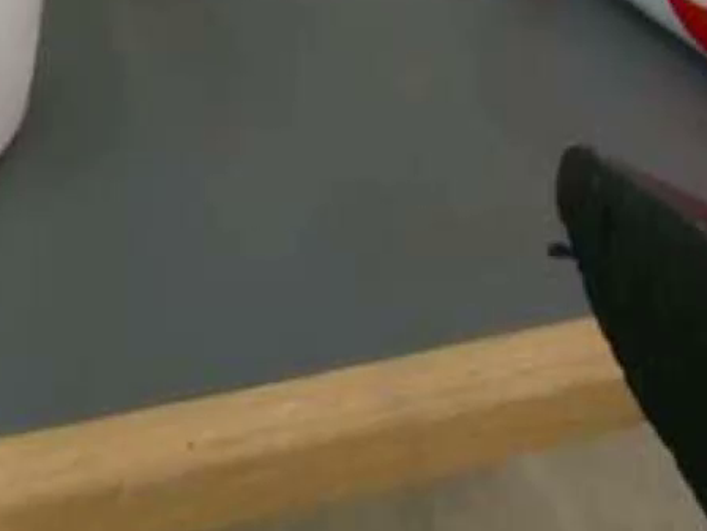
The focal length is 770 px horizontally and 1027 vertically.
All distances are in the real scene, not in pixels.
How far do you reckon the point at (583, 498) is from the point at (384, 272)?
124.0 cm
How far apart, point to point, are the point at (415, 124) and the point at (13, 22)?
20.0 cm
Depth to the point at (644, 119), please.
43.1 cm
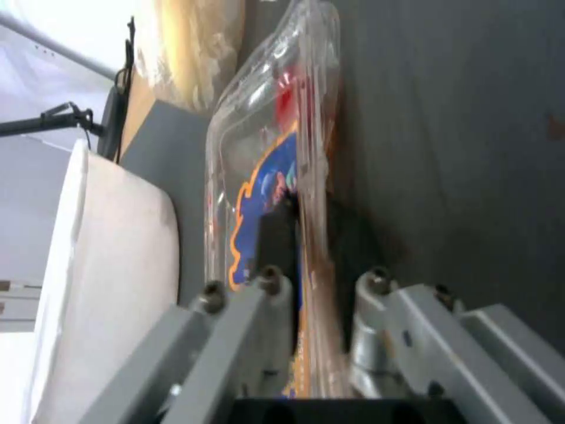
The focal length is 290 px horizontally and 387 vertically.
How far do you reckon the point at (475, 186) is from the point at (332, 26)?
8.6 cm
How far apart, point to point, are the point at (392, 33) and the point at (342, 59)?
2.3 cm
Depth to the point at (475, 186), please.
9.6 cm
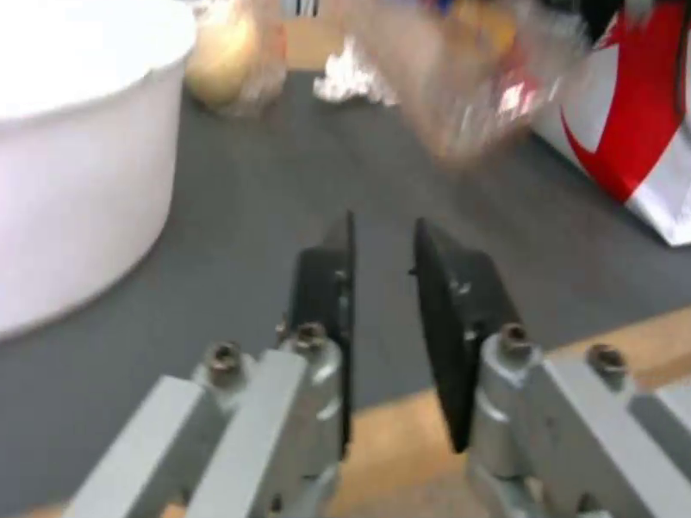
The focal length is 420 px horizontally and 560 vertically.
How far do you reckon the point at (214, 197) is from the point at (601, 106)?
33.9 cm
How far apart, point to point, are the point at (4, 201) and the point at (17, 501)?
8.4 cm
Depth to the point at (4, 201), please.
15.6 cm
